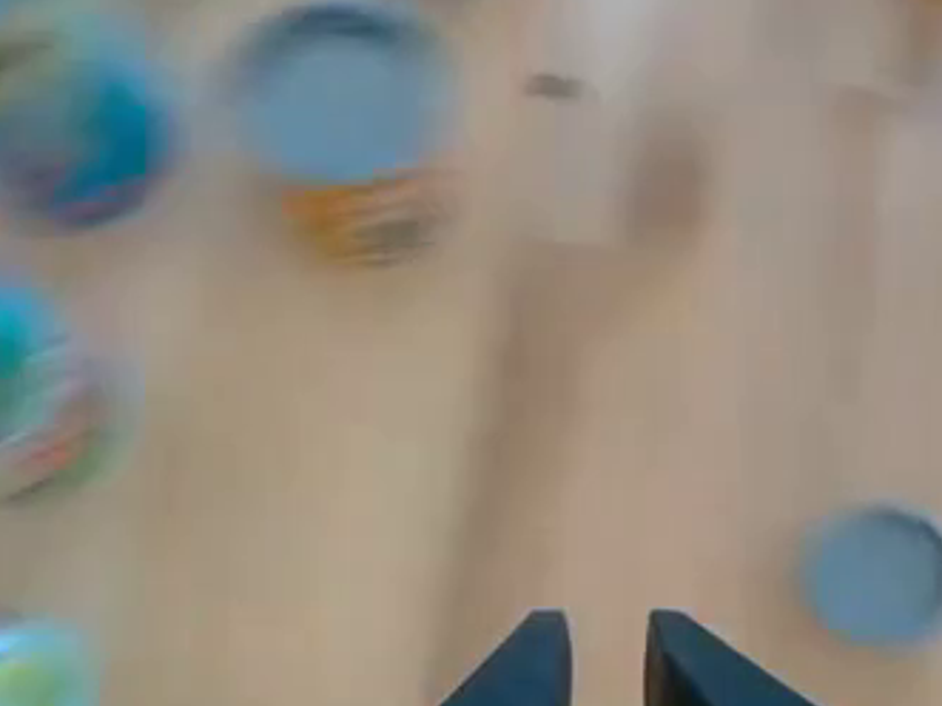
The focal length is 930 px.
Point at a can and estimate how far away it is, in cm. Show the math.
Pixel: (342, 83)
Edge pixels: (237, 119), (441, 135)
Size in the image = √((441 - 237)² + (135 - 119)²) = 205 px
Actual size ≈ 6.2 cm
Depth = focal length · actual size / size in the image = 930 · 6.2 / 205 = 28.1 cm
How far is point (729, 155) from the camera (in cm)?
50.5
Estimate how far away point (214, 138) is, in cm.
33.4
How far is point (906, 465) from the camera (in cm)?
47.3
